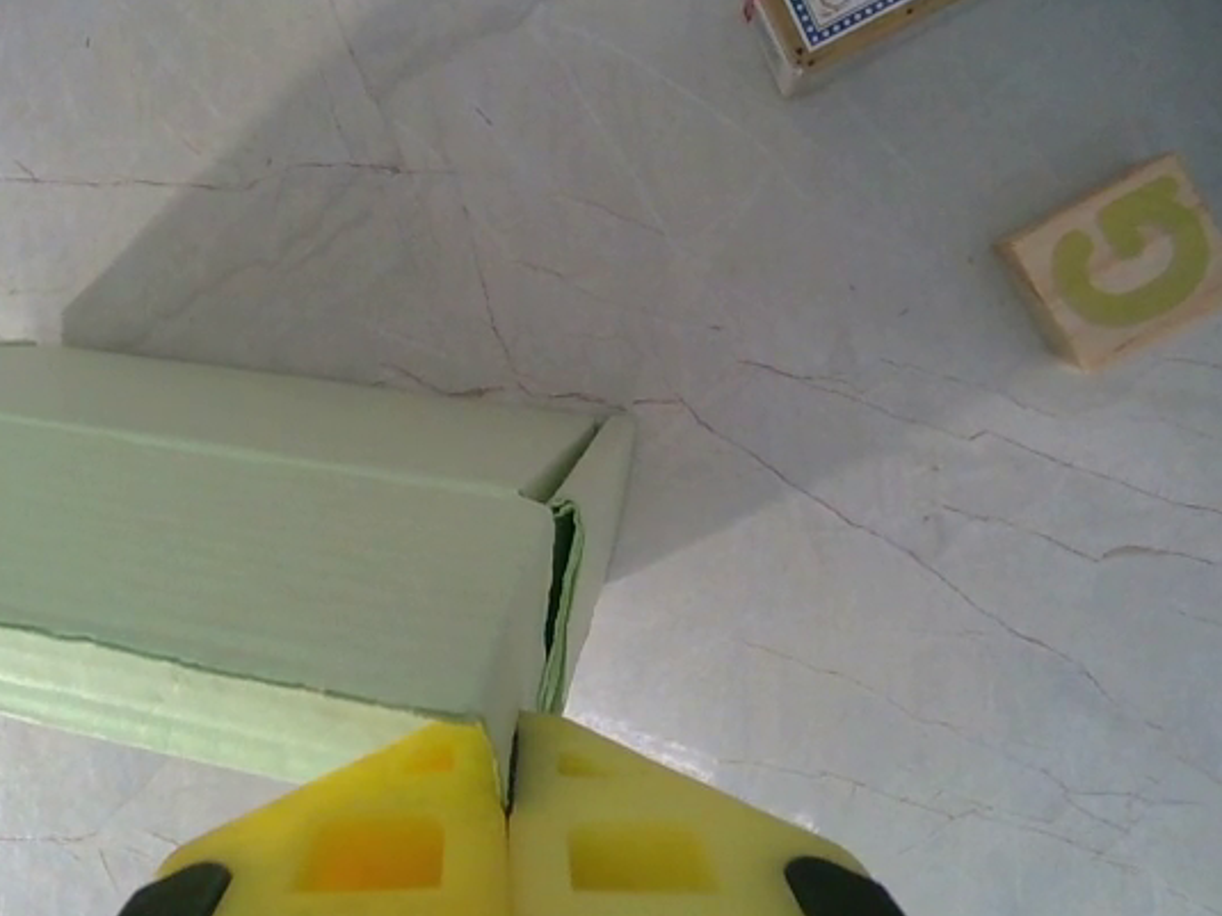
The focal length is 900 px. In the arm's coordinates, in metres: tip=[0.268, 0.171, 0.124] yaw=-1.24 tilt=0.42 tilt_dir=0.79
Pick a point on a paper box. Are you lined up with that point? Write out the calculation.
Paper box: pixel (188, 560)
Where the gripper would land: (595, 552)
Offset right in the image: about -0.038 m
Offset up in the image: about 0.018 m
Image right, in the arm's axes = (cos(yaw), sin(yaw)) = (cos(-1.24), sin(-1.24)) = (0.325, -0.946)
Image up, in the arm's axes = (-sin(yaw), cos(yaw)) = (0.946, 0.325)
Move = offset right * image right + offset up * image up = -0.038 * (0.325, -0.946) + 0.018 * (0.946, 0.325) = (0.005, 0.042) m
Target = tip + move = (0.268, 0.171) + (0.005, 0.042) = (0.273, 0.213) m
Distance to move = sqrt(0.005^2 + 0.042^2) = 0.042 m
Lined up (within 0.02 m)? 0.042 >= 0.02, so no
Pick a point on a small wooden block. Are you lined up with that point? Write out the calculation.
Small wooden block: pixel (1127, 266)
Where the gripper would land: (595, 552)
Offset right in the image: about 0.097 m
Offset up in the image: about 0.058 m
Image right, in the arm's axes = (cos(yaw), sin(yaw)) = (cos(-1.24), sin(-1.24)) = (0.325, -0.946)
Image up, in the arm's axes = (-sin(yaw), cos(yaw)) = (0.946, 0.325)
Move = offset right * image right + offset up * image up = 0.097 * (0.325, -0.946) + 0.058 * (0.946, 0.325) = (0.086, -0.073) m
Target = tip + move = (0.268, 0.171) + (0.086, -0.073) = (0.354, 0.098) m
Distance to move = sqrt(0.086^2 + (-0.073)^2) = 0.113 m
Lined up (within 0.02 m)? 0.113 >= 0.02, so no
